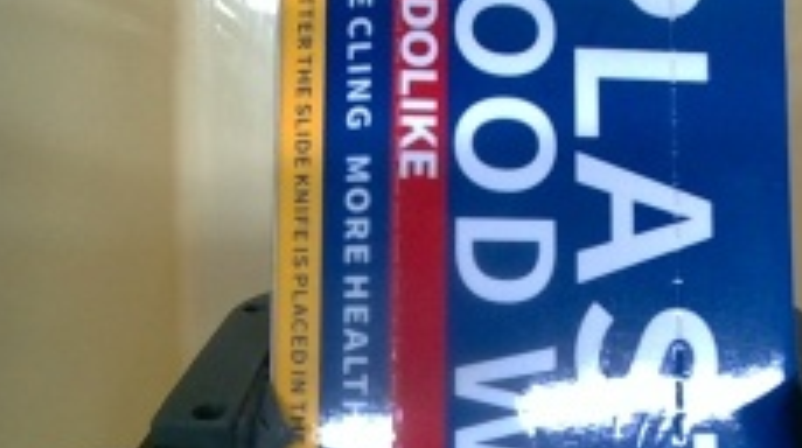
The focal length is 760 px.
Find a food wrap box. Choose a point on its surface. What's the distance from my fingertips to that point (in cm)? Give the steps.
Where the fingertips would meet: at (499, 344), depth ~ 11.4 cm
Food wrap box: at (534, 323), depth ~ 7.7 cm
Ahead = object depth - fingertip depth = 7.7 - 11.4 = -3.7 cm
Right of the fingertips ~ 0.0 cm
Down from the fingertips ~ -0.4 cm
Distance = sqrt(ahead**2 + right**2 + down**2) = sqrt((-3.7)**2 + 0.0**2 + (-0.4)**2) = 3.7 cm
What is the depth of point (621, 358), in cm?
7.8
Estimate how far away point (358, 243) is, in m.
0.076
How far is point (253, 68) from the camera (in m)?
0.230
